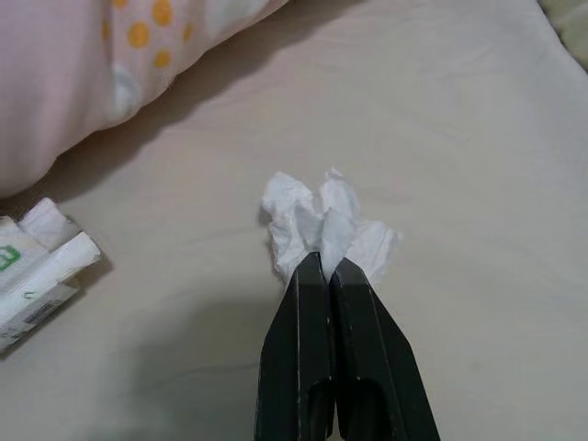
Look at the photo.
What is the depth value of the crumpled white tissue at (322, 225)?
1) 15.8 cm 2) 11.1 cm 3) 5.5 cm 4) 7.9 cm
=> 2)
Find the real distance, not the image one, between the spot at (369, 417) and the crumpled white tissue at (322, 225).
1) 11.9 cm 2) 5.6 cm
=> 2)
In this picture, how far from the camera is the spot at (454, 221)?
1) 121.5 cm 2) 14.2 cm 3) 59.4 cm 4) 29.0 cm
=> 2)
Less than 18 cm from the camera: is that where the spot at (199, 311) is?
1) Yes 2) No
=> 1)
How far off is the spot at (175, 334) from whoever took this picture?
1) 5.4 cm 2) 11.9 cm
=> 2)
Depth of the spot at (369, 417) from the viewer?
1) 3.2 cm 2) 1.5 cm 3) 6.6 cm
=> 3)
the spot at (460, 137) further than 10 cm from cam
1) No 2) Yes
=> 2)
